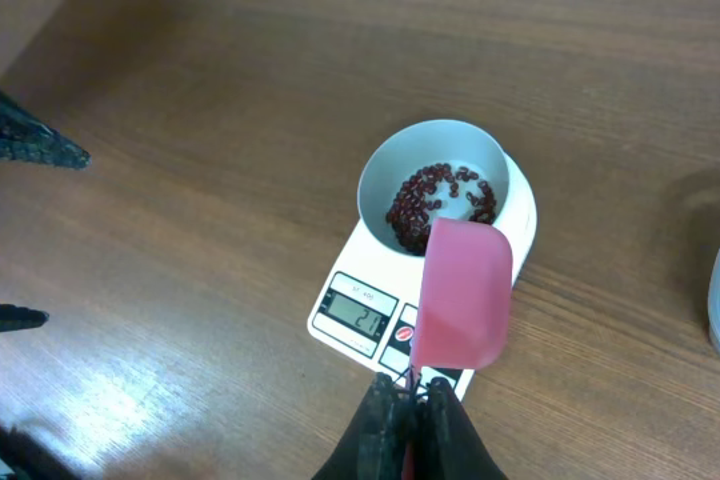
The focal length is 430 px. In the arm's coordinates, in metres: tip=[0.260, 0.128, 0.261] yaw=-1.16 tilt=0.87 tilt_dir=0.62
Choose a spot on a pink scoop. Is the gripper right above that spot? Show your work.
Pink scoop: pixel (466, 294)
Where the gripper would land: (502, 421)
Offset right in the image ≈ 0.010 m, after correcting for the viewing angle (in raw pixels, the point is left of the landing spot)
Offset up in the image ≈ 0.024 m
Image right, in the arm's axes = (cos(yaw), sin(yaw)) = (cos(-1.16), sin(-1.16)) = (0.399, -0.917)
Image up, in the arm's axes = (-sin(yaw), cos(yaw)) = (0.917, 0.399)
Move = offset right * image right + offset up * image up = 0.010 * (0.399, -0.917) + 0.024 * (0.917, 0.399) = (0.026, 0.000) m
Goal = tip + move = (0.260, 0.128) + (0.026, 0.000) = (0.286, 0.128) m
Distance to move = sqrt(0.026^2 + 0.000^2) = 0.026 m
Lined up (within 0.02 m)? 0.026 >= 0.02, so no
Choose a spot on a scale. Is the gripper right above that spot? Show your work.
Scale: pixel (362, 320)
Where the gripper would land: (502, 421)
Offset right in the image ≈ -0.114 m
Offset up in the image ≈ 0.081 m
Image right, in the arm's axes = (cos(yaw), sin(yaw)) = (cos(-1.16), sin(-1.16)) = (0.399, -0.917)
Image up, in the arm's axes = (-sin(yaw), cos(yaw)) = (0.917, 0.399)
Move = offset right * image right + offset up * image up = -0.114 * (0.399, -0.917) + 0.081 * (0.917, 0.399) = (0.029, 0.137) m
Goal = tip + move = (0.260, 0.128) + (0.029, 0.137) = (0.289, 0.265) m
Distance to move = sqrt(0.029^2 + 0.137^2) = 0.140 m
Lined up (within 0.02 m)? 0.140 >= 0.02, so no
